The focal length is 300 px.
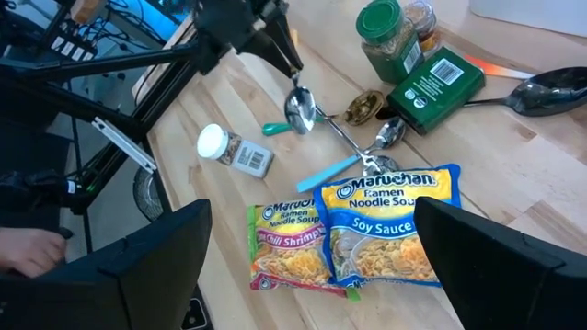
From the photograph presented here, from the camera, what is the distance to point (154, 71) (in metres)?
0.71

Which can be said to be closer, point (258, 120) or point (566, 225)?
point (566, 225)

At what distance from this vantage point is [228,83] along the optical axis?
56.0 centimetres

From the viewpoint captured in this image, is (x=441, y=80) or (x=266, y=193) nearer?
(x=441, y=80)

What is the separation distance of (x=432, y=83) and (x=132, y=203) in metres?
2.29

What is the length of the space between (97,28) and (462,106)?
5.773 feet

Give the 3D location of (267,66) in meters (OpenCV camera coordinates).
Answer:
(-0.045, -0.169, 0.513)

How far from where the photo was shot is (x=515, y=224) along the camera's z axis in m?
0.27

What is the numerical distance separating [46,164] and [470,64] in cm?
351.5

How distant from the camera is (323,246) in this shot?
0.30m

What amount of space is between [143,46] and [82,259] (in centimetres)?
181.1

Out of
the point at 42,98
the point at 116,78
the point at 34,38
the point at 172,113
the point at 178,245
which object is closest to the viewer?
the point at 178,245

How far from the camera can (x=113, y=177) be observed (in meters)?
0.72

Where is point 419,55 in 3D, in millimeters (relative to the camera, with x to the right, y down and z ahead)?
(140, -122, 332)

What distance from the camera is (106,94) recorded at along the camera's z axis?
110.97 inches

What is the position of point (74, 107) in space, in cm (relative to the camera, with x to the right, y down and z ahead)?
(-41.0, -10.9, 55.5)

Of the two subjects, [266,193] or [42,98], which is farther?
[42,98]

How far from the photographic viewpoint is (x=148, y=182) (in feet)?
3.82

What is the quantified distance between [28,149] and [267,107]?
328.5 centimetres

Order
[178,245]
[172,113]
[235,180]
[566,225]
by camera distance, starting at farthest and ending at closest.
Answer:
[172,113] → [235,180] → [566,225] → [178,245]

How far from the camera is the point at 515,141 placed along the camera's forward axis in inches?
11.41

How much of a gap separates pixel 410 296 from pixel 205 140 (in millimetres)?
291

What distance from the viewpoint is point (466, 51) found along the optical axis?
0.34 m
